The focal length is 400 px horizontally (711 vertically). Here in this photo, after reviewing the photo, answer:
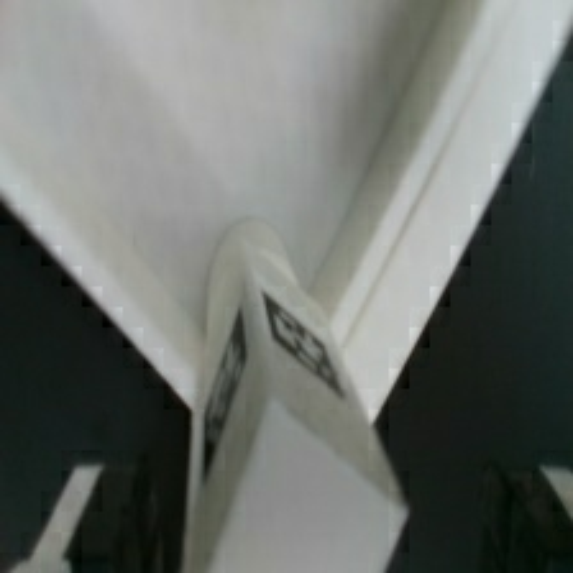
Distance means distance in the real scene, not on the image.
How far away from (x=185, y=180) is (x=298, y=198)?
0.042m

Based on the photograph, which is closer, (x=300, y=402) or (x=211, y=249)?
(x=300, y=402)

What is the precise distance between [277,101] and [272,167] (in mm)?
14

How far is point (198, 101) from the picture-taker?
144mm

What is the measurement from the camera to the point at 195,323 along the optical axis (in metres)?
0.156

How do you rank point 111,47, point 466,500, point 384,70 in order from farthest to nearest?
1. point 466,500
2. point 384,70
3. point 111,47

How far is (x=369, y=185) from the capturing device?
15.2 centimetres

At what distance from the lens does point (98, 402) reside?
154 mm

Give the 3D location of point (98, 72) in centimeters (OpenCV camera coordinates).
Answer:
(-6.4, -3.9, 13.6)

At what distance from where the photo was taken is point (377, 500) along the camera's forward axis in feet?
0.237

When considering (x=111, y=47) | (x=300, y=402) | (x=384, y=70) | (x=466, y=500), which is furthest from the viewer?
(x=466, y=500)

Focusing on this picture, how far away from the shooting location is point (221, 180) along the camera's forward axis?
5.90 inches

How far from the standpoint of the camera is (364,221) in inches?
5.75

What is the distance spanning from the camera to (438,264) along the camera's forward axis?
14.5cm

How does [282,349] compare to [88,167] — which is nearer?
[282,349]

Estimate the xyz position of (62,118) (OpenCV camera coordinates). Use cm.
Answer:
(-7.6, -3.1, 13.6)

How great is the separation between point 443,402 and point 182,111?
135mm

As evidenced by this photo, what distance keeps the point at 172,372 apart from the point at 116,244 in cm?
3.4

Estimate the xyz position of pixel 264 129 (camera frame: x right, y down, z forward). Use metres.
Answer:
(-0.010, -0.032, 0.150)

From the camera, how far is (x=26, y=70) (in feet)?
0.430

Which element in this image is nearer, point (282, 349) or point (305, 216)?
point (282, 349)

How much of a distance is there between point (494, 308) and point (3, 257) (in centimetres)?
19.8

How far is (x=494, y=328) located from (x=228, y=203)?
0.126 m
